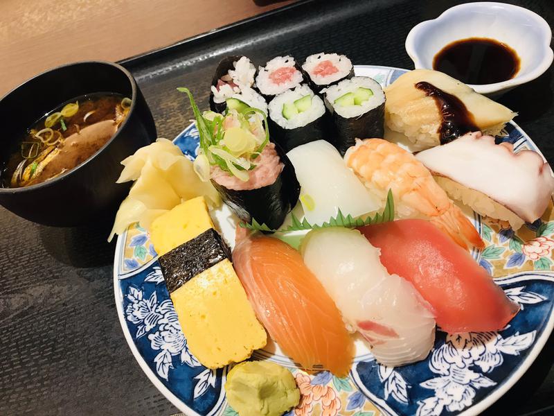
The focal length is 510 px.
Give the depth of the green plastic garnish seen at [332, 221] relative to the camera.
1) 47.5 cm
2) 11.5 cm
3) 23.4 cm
3)

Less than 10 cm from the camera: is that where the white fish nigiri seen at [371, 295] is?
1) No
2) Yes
1)

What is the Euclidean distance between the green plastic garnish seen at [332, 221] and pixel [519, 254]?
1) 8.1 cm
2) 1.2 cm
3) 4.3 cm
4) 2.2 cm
1)

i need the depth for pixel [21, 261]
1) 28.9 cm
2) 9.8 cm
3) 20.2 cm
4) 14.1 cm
1)

